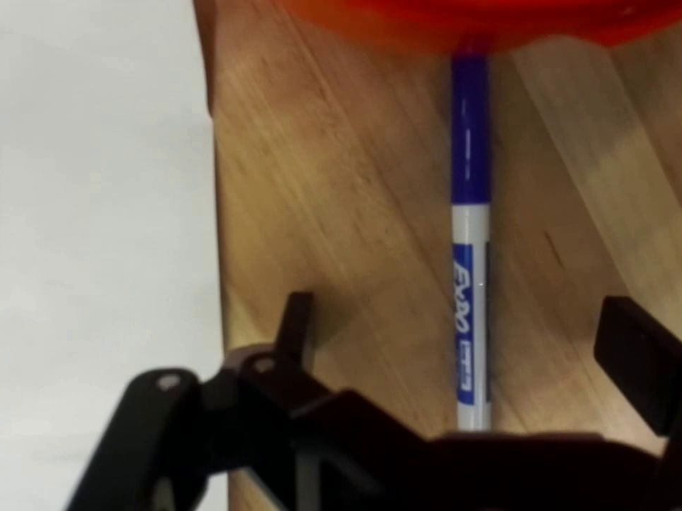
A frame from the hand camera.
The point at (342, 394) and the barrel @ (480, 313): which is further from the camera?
When the point at (342, 394) and the barrel @ (480, 313) are compared by camera distance, the farther is the barrel @ (480, 313).
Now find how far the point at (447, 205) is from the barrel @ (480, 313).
The point at (447, 205) lies at a distance from the barrel @ (480, 313) of about 3.5 centimetres.
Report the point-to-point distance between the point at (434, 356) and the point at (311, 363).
The real-world distance between the point at (434, 356) and the point at (311, 363) is approximately 4.6 centimetres.
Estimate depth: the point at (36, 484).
Measured from the camera, the point at (36, 484) is 16.9 centimetres away.
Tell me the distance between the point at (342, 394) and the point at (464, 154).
Straight-line distance, the point at (342, 394) to the point at (464, 154): 8.5 centimetres.
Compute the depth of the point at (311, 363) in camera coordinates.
The distance between the lens and the point at (311, 363) is 14.0 centimetres.
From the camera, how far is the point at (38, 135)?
The range from the camera to the point at (38, 135) is 15.6 centimetres.
